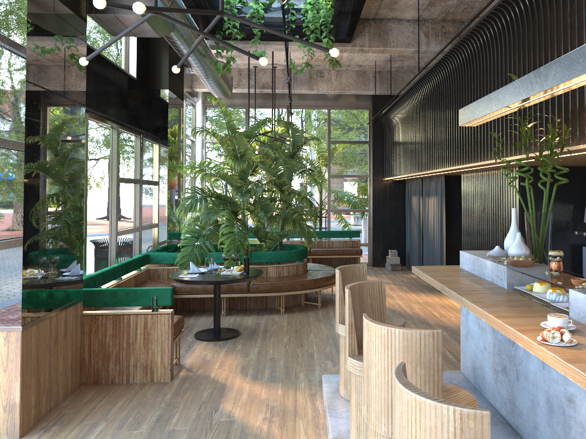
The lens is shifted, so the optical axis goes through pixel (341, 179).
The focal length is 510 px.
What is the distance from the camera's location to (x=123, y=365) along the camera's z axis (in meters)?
4.57

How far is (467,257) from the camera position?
430cm

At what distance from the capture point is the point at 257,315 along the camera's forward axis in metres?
7.11

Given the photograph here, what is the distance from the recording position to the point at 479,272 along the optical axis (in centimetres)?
402

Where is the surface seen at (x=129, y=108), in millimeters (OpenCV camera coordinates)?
(-2811, -935, 6720)

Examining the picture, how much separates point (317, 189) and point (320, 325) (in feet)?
18.7

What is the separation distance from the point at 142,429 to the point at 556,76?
3658 mm

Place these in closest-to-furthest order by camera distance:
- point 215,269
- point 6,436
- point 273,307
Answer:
point 6,436, point 215,269, point 273,307

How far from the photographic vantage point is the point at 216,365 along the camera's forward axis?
16.6 feet

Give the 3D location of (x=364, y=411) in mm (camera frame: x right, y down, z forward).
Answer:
(110, 1105, 2408)

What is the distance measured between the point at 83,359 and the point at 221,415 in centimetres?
153

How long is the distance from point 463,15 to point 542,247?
508cm

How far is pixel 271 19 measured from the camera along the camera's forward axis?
7436mm

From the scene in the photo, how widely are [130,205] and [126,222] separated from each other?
0.92ft

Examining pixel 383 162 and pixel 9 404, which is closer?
pixel 9 404

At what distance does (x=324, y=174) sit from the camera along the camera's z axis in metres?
12.0

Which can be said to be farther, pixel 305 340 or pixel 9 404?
pixel 305 340

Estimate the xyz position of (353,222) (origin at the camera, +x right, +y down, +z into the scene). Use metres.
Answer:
(0.28, 1.04, 12.07)

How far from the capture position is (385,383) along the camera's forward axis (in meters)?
2.25

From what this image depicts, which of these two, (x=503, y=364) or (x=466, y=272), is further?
(x=466, y=272)

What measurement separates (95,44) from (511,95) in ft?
15.5

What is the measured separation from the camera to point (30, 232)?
368cm

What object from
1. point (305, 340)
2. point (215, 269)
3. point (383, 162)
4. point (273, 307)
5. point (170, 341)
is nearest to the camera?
point (170, 341)
